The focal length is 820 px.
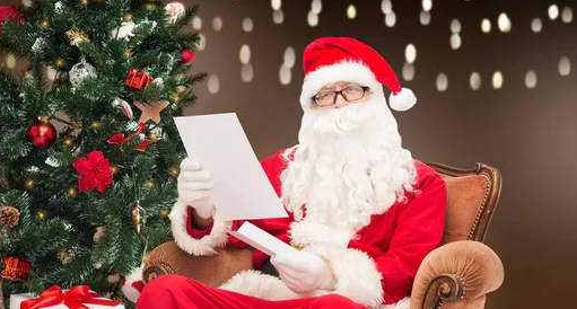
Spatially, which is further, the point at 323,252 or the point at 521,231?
the point at 521,231

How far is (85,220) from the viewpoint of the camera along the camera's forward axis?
3.26 meters

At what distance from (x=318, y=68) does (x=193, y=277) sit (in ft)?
2.72

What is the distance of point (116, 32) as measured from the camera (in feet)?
10.5

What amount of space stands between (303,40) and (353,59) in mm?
1571

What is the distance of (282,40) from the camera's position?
434 centimetres

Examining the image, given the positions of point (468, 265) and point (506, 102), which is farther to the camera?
point (506, 102)

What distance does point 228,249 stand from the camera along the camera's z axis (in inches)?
108

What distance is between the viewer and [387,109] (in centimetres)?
287

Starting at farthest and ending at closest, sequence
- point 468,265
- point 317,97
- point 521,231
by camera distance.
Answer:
point 521,231
point 317,97
point 468,265

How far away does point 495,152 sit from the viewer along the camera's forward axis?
4.12 metres

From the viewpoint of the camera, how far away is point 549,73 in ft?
13.3

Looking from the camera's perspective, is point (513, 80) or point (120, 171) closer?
point (120, 171)

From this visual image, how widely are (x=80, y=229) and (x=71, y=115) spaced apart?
18.2 inches

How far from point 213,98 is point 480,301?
2277 mm

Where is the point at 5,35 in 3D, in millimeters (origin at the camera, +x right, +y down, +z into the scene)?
(-1085, -456, 3156)

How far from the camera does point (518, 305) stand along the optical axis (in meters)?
4.10

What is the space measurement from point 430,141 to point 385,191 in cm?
160

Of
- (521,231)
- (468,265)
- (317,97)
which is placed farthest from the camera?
(521,231)

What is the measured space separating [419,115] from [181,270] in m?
1.96

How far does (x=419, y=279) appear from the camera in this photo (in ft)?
7.48

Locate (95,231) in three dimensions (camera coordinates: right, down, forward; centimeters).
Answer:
(-77, 31, 327)

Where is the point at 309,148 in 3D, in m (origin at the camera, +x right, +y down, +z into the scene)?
(0.08, -0.02, 2.87)
